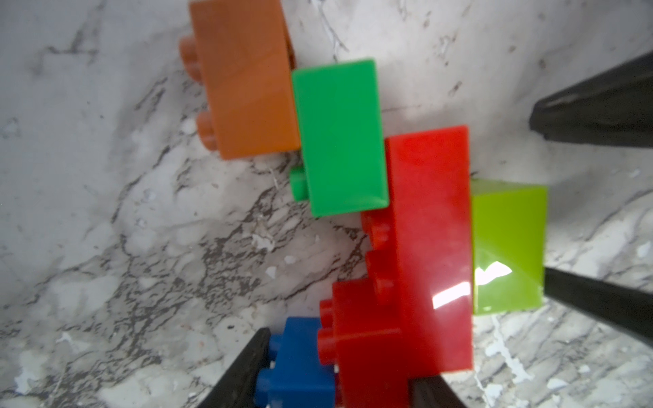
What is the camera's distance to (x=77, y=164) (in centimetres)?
8.4

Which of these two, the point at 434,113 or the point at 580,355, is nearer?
the point at 434,113

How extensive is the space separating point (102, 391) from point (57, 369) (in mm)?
20

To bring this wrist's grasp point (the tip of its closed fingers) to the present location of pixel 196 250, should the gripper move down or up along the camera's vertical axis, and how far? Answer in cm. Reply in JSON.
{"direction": "up", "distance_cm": 3.5}

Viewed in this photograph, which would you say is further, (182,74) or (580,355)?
(580,355)

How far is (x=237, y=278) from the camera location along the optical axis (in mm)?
93

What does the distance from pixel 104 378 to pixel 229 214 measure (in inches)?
3.58

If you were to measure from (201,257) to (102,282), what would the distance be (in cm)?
4.1

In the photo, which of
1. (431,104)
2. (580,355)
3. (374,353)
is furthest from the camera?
(580,355)

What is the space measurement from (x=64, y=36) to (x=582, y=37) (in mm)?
178

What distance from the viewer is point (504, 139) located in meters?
0.086

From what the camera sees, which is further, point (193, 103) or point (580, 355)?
point (580, 355)

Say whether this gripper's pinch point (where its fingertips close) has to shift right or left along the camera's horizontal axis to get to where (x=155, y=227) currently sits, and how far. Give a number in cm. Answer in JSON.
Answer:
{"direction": "left", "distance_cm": 6.7}

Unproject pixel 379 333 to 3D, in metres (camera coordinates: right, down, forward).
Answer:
(0.014, 0.032, 0.062)

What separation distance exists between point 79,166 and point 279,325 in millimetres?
94

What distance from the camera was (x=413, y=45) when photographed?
0.261 feet

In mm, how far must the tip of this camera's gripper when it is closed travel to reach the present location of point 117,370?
94

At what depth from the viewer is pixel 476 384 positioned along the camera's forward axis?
0.106 metres

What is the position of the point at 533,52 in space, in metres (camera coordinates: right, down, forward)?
(0.073, -0.052, 0.081)

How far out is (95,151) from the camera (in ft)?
0.272

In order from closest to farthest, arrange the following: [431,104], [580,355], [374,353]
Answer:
1. [374,353]
2. [431,104]
3. [580,355]

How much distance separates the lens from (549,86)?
84 millimetres

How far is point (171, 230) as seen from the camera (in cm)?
8.9

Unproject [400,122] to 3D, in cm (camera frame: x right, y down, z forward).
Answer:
(2.6, -3.0, 8.4)

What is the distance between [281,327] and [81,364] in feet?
0.288

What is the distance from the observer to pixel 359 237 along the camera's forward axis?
0.299 feet

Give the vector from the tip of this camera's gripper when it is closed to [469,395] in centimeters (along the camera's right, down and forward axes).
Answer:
(6.6, 3.2, 1.1)
